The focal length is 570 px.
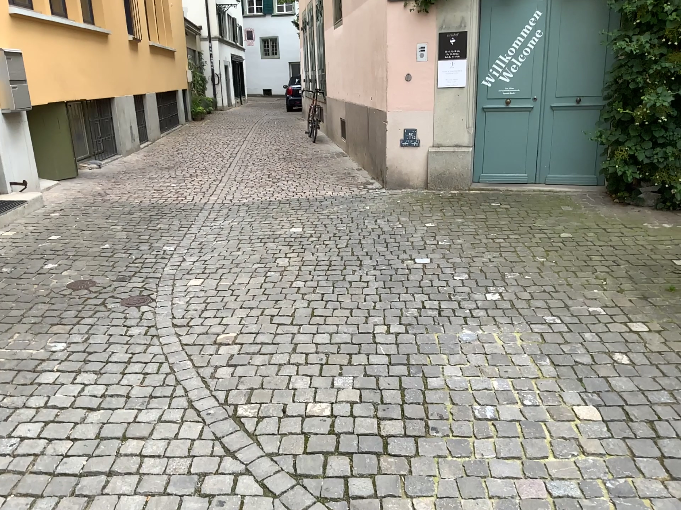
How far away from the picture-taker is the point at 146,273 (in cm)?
424

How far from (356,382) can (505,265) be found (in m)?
1.89

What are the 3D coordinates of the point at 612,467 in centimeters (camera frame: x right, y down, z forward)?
(105, 81, 215)

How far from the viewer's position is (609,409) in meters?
2.48

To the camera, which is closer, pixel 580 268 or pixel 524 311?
pixel 524 311

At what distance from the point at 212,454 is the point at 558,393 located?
157 cm

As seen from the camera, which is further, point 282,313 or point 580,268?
point 580,268

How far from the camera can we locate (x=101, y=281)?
4070mm

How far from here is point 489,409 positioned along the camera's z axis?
2.52m

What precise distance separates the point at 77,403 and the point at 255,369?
0.83 metres

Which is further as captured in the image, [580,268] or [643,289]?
[580,268]

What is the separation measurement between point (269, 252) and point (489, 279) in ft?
5.81

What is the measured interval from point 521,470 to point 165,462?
1380 millimetres

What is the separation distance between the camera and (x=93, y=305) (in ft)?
12.0

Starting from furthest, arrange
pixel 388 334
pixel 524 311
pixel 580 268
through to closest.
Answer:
pixel 580 268
pixel 524 311
pixel 388 334

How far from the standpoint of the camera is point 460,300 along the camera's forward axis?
11.9 ft

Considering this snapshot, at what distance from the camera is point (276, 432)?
7.86 ft

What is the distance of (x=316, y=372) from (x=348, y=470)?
73 cm

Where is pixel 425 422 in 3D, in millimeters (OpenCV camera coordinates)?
(393, 723, 2447)

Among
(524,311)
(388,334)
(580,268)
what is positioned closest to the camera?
(388,334)

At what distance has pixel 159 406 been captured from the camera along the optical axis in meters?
2.58

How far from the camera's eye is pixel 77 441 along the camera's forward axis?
233cm

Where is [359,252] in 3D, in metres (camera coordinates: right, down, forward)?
(0.20, -0.02, 4.55)
